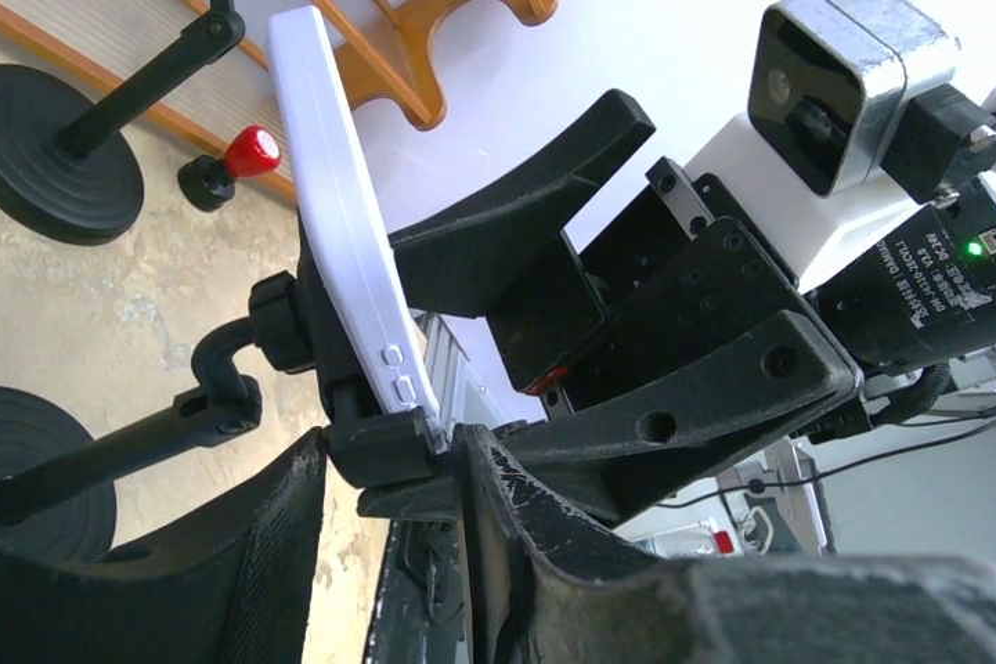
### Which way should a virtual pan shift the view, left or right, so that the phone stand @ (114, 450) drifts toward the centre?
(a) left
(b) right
a

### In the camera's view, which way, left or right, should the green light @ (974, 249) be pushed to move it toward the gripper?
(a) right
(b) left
b

